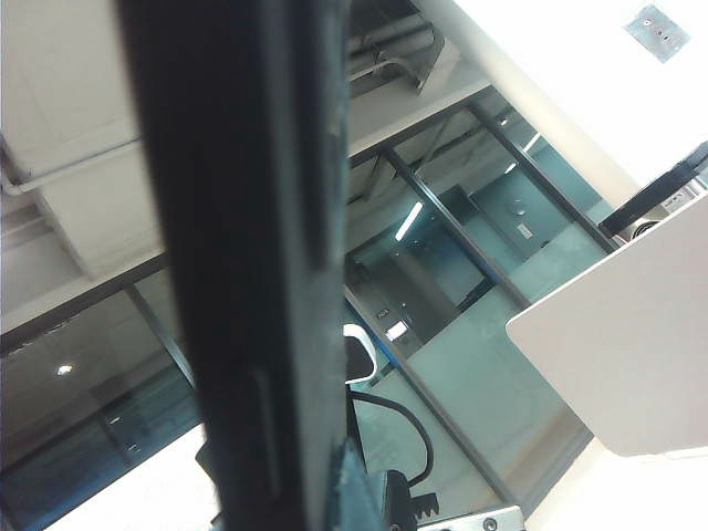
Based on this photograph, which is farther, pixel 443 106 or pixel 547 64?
pixel 443 106

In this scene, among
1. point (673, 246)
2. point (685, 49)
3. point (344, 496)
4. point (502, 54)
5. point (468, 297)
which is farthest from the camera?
point (468, 297)

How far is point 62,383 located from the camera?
9.581ft

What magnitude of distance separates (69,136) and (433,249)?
243.3 centimetres

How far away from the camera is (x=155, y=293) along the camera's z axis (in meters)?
3.08

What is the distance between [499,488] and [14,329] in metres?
2.80

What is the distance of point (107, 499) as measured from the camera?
6.924 feet

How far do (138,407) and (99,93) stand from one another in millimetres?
1844

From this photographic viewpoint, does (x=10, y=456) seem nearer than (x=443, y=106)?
Yes

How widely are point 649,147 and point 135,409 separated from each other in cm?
322.5

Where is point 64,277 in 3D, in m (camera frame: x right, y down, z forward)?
(-1.530, 0.068, 2.617)

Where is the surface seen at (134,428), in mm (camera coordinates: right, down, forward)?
(-1338, 976, 2995)

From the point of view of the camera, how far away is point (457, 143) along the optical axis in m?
4.10

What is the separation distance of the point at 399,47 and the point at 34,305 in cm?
267.6

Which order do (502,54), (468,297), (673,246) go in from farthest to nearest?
(468,297) > (502,54) > (673,246)

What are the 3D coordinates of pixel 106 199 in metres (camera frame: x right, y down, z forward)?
(-1.216, -0.308, 2.423)

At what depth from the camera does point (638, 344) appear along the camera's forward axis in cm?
78.7

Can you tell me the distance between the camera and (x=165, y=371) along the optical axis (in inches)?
122.64

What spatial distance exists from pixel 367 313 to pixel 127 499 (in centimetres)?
175.7

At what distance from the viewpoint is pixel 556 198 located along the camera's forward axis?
3.79 m

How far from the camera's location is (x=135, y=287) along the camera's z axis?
3049 millimetres

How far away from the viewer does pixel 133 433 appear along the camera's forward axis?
2983mm

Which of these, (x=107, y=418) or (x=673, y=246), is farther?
(x=107, y=418)
